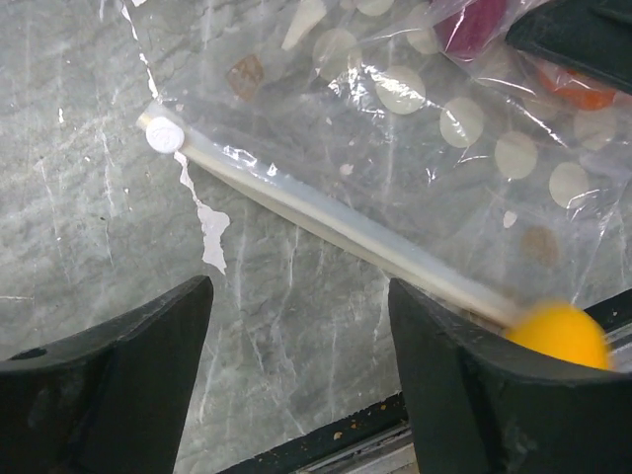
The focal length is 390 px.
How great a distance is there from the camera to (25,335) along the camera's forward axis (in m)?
0.195

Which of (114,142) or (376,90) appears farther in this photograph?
(376,90)

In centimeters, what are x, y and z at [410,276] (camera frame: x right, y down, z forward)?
(5.6, 2.1, 22.6)

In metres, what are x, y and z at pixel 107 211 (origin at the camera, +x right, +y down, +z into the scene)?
(-0.108, -0.015, 0.200)

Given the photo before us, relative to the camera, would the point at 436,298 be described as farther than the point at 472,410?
Yes

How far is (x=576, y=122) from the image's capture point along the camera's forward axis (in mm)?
241

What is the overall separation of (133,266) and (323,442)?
0.146 m

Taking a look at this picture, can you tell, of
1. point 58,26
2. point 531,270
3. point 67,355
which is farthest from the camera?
point 531,270

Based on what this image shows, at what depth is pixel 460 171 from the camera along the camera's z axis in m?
0.230

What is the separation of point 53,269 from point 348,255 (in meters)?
0.155

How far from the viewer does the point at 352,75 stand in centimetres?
21.9

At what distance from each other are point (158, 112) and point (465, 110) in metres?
0.175

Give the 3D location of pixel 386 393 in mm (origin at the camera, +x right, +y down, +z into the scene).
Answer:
(42, 90, 225)

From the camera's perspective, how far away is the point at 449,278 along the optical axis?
0.230 meters

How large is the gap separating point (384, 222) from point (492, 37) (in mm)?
116

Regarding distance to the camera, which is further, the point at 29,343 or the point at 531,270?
the point at 531,270

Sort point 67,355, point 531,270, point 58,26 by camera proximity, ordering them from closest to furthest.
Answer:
point 67,355 < point 58,26 < point 531,270

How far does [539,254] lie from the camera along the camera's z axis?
239mm

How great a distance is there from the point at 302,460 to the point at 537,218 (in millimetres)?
203

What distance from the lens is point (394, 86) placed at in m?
0.223

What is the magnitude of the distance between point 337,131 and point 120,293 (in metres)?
0.146

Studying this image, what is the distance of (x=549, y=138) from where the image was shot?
0.239m

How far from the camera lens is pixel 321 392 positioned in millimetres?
219
